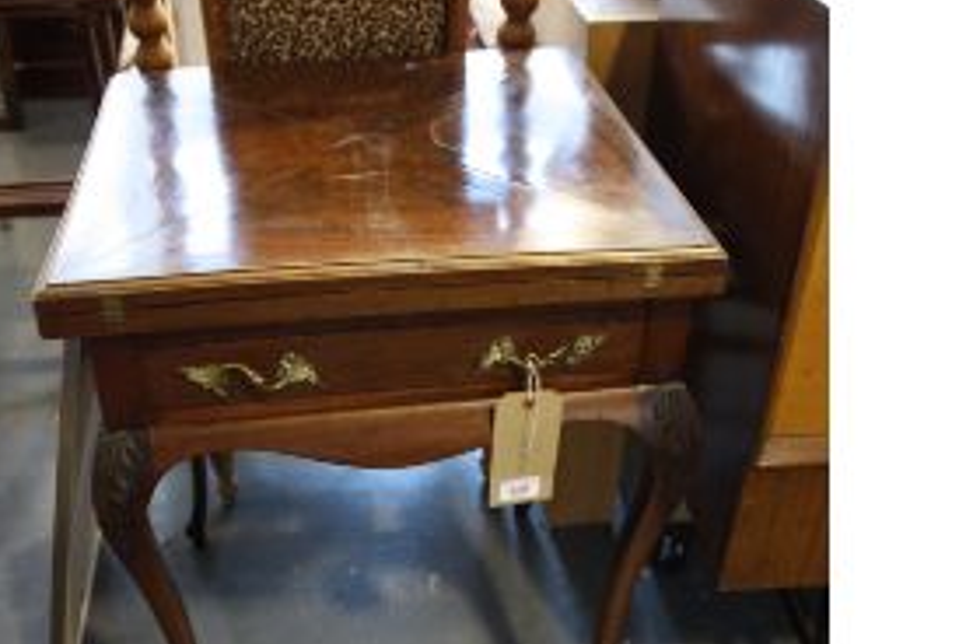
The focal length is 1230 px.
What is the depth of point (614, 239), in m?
1.005
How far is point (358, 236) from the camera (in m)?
1.003
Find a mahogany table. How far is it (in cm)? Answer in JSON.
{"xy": [358, 302], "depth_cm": 98.4}
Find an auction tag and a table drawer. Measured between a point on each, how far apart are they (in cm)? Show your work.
Auction tag: at (523, 449), depth ≈ 108.8 cm
Table drawer: at (372, 362), depth ≈ 104.4 cm
Difference in the image plane ≈ 15.2 cm
Depth difference = 108.8 - 104.4 = 4.4 cm
Total distance = √(difference in the image plane² + depth difference²) = √(15.2² + 4.4²) = 15.8 cm
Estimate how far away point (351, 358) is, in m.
1.040
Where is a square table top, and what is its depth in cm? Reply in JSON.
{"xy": [365, 183], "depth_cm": 107.7}
